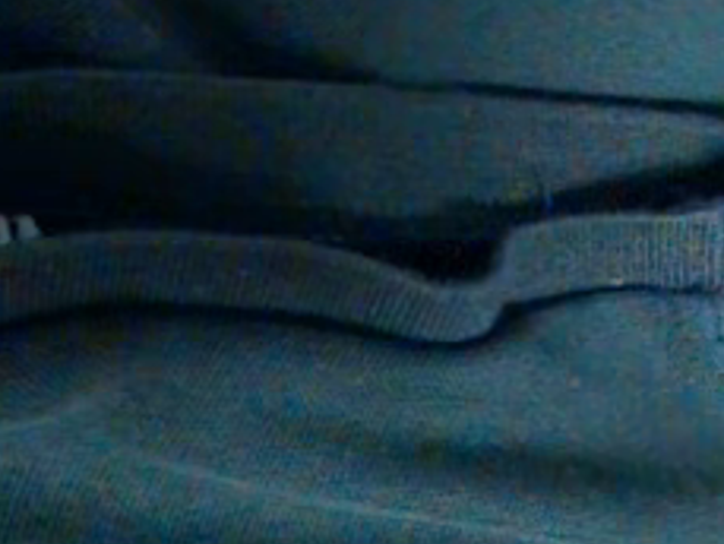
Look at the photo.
Q1. Which is nearest the camera out of the spot at pixel x=343, y=365 and the spot at pixel x=652, y=140? Answer in a sentence.
A1. Measured from the camera, the closer of the spot at pixel x=343, y=365 and the spot at pixel x=652, y=140 is the spot at pixel x=343, y=365.

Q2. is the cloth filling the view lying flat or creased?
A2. creased, with folds

Q3. Please tell me the depth of the spot at pixel x=172, y=254 as seen from the camera. Answer in a sentence.
A3. The range from the camera to the spot at pixel x=172, y=254 is 13 cm.

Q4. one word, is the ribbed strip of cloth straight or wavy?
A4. wavy

Q5. What is the depth value of the spot at pixel x=320, y=216? Answer in a sentence.
A5. Along the camera's viewing axis, the spot at pixel x=320, y=216 is 15 cm out.

Q6. how far past the spot at pixel x=39, y=264 is the spot at pixel x=599, y=352, depth-wise
Answer in a sentence.
A6. The spot at pixel x=599, y=352 is more remote from the camera than the spot at pixel x=39, y=264 by 3 cm.

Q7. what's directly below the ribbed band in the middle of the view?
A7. A wide stretch of bluish fabric is directly below the ribbed band.

